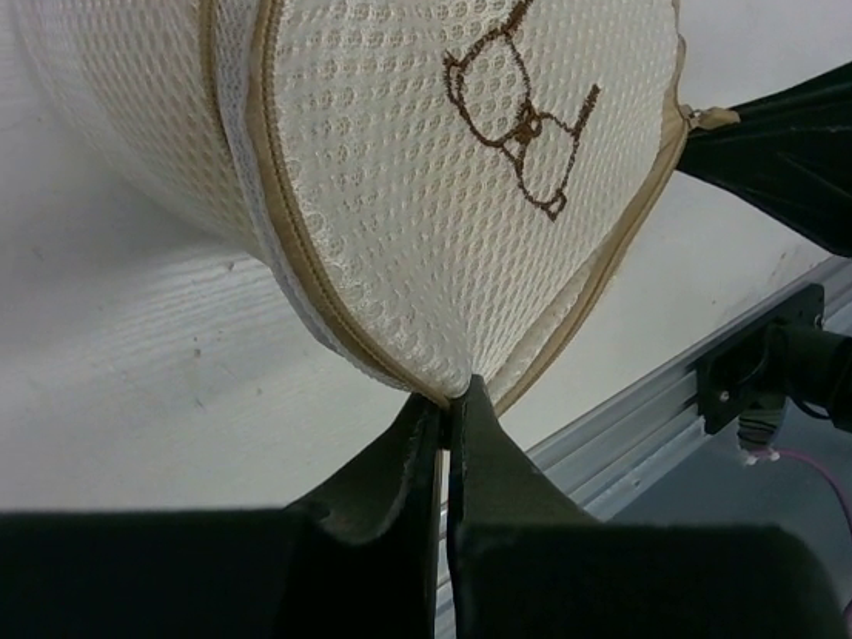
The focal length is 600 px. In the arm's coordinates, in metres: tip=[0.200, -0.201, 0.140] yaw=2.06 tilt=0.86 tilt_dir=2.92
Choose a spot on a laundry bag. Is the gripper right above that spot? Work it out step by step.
Laundry bag: pixel (455, 102)
Going straight down, the gripper lands at: (277, 274)
Gap right in the image ≈ -0.004 m
Gap up in the image ≈ 0.065 m
Image right, in the arm's axes = (cos(yaw), sin(yaw)) = (cos(2.06), sin(2.06)) = (-0.470, 0.883)
Image up, in the arm's axes = (-sin(yaw), cos(yaw)) = (-0.883, -0.470)
Move = gap right × image right + gap up × image up = -0.004 × (-0.470, 0.883) + 0.065 × (-0.883, -0.470) = (-0.056, -0.034) m
Target = tip + move = (0.200, -0.201) + (-0.056, -0.034) = (0.144, -0.235) m
Length of the move = √((-0.056)² + (-0.034)²) = 0.066 m
Lined up (within 0.02 m)? 0.066 ≥ 0.02, so no
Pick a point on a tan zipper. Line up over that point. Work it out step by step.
Tan zipper: pixel (276, 194)
Going straight down, the gripper lands at: (277, 274)
Gap right in the image ≈ -0.045 m
Gap up in the image ≈ 0.048 m
Image right, in the arm's axes = (cos(yaw), sin(yaw)) = (cos(2.06), sin(2.06)) = (-0.470, 0.883)
Image up, in the arm's axes = (-sin(yaw), cos(yaw)) = (-0.883, -0.470)
Move = gap right × image right + gap up × image up = -0.045 × (-0.470, 0.883) + 0.048 × (-0.883, -0.470) = (-0.021, -0.062) m
Target = tip + move = (0.200, -0.201) + (-0.021, -0.062) = (0.179, -0.263) m
Length of the move = √((-0.021)² + (-0.062)²) = 0.065 m
Lined up before moving (within 0.02 m)? 0.065 ≥ 0.02, so no
